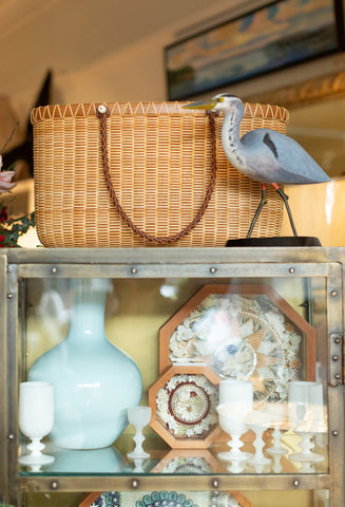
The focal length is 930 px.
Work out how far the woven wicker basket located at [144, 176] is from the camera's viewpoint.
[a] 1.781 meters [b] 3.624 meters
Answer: a
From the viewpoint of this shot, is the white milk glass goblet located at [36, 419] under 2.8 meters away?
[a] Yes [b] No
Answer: a
